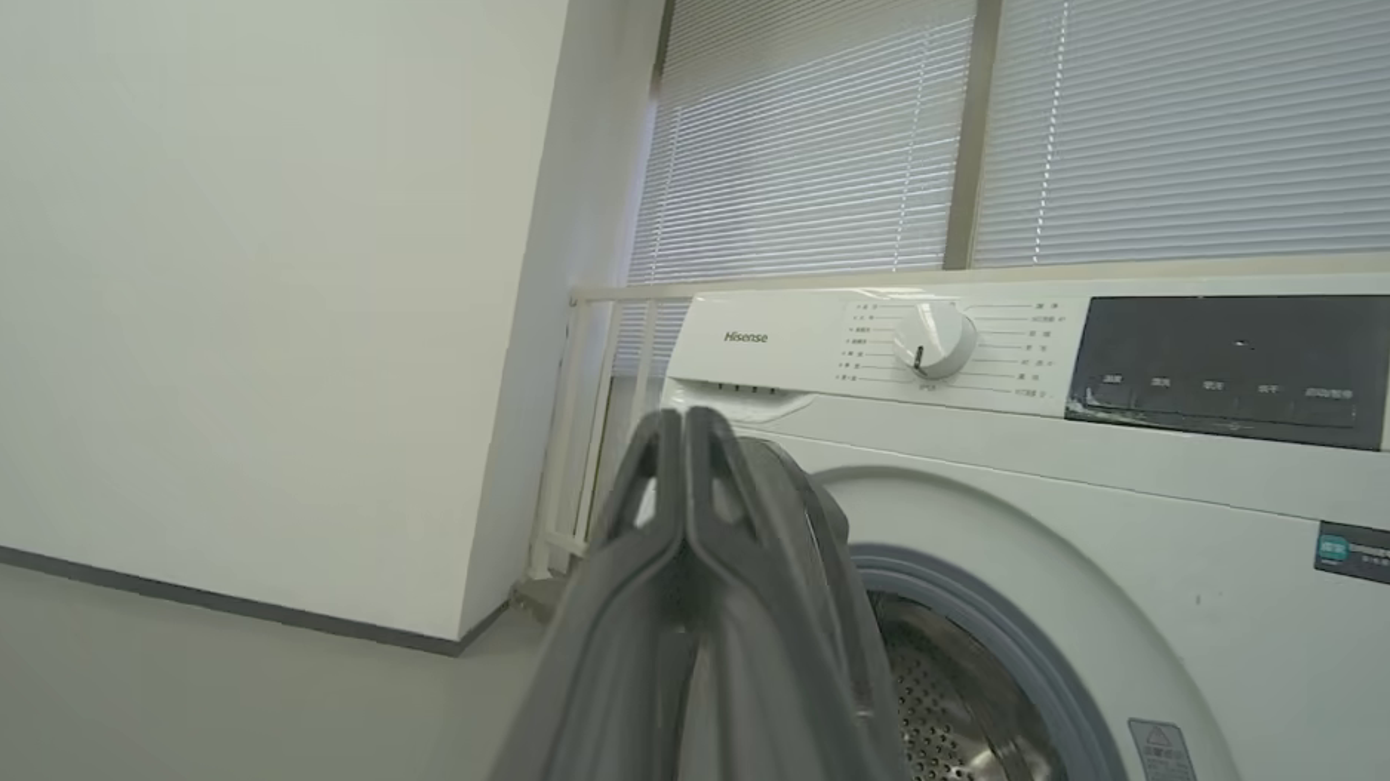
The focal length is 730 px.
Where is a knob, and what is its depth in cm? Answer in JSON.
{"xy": [934, 337], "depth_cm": 52.2}
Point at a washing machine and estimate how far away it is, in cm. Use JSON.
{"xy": [1165, 473], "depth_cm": 38.7}
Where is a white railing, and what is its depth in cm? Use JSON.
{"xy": [578, 470], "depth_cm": 195.7}
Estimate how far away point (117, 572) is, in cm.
175.5
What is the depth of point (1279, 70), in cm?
101.4
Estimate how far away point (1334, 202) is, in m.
0.94
